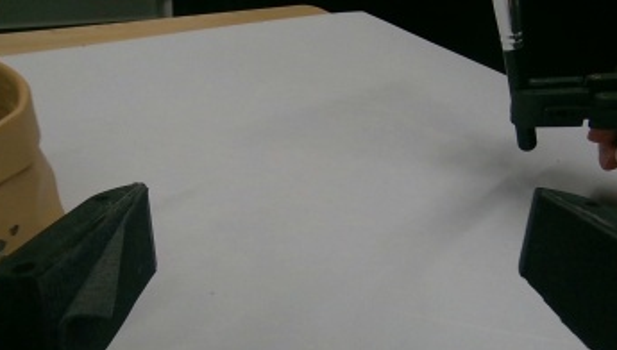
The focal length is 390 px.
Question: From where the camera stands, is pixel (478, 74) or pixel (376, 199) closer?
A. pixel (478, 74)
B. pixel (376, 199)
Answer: B

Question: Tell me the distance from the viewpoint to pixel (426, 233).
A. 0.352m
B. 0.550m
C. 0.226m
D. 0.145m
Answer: C

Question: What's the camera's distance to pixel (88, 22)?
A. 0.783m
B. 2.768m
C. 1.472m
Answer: C

